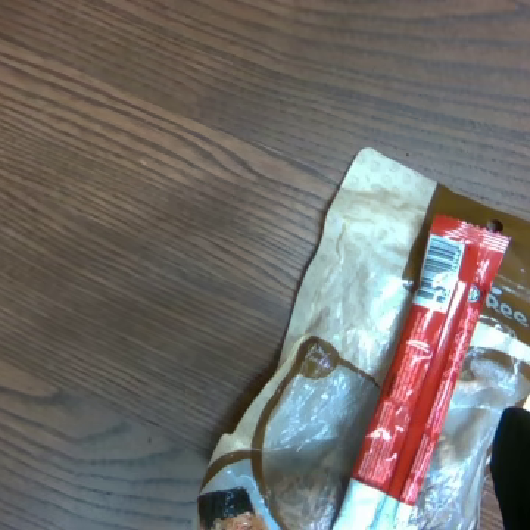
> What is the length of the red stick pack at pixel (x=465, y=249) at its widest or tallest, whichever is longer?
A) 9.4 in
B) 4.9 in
B
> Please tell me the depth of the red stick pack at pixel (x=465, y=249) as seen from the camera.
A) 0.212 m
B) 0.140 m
A
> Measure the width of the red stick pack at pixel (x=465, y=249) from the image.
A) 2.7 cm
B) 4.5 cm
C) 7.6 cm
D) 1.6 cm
A
